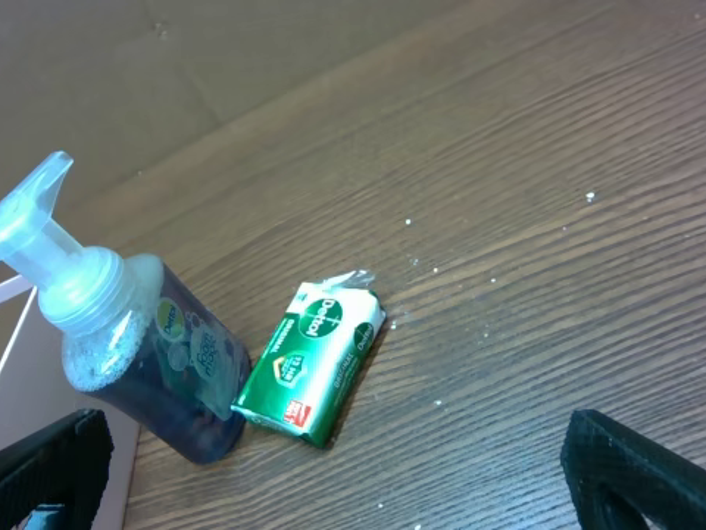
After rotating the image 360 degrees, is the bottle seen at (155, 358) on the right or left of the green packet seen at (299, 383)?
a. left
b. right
a. left
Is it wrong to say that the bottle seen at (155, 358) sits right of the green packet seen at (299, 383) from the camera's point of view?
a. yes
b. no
a. yes
